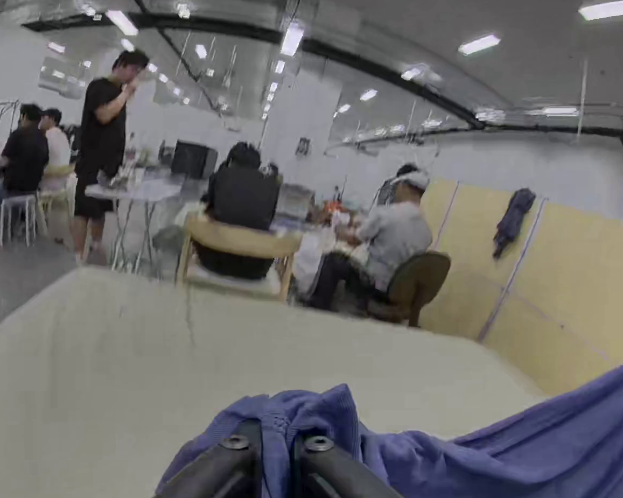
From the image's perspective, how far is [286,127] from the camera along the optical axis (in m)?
6.495

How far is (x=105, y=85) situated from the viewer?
154.2 centimetres

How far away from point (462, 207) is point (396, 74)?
482.5 centimetres

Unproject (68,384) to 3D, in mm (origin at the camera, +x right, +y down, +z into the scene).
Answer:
(-505, 268, 456)

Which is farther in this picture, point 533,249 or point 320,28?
point 320,28

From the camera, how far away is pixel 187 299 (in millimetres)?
987

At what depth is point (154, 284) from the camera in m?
1.018

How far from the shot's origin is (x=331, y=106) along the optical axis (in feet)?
21.335

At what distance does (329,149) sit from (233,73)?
9.954ft

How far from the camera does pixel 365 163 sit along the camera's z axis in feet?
25.098

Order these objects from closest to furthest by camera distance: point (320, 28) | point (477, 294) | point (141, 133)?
point (477, 294) < point (320, 28) < point (141, 133)

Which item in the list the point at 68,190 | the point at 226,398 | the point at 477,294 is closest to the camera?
the point at 226,398

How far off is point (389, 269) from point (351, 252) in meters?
0.440

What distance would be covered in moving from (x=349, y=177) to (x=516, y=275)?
6.162 metres

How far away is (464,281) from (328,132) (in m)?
5.306

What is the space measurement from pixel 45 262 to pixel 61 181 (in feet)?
3.353

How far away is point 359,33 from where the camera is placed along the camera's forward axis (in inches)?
250.16

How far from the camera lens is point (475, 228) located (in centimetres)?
227.4

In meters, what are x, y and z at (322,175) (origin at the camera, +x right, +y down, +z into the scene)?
(0.277, -1.710, 7.045)

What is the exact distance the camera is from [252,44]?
20.877 feet

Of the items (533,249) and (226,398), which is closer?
(226,398)

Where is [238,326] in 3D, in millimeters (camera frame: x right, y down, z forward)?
(-229, 242, 920)

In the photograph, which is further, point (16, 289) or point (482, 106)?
point (482, 106)
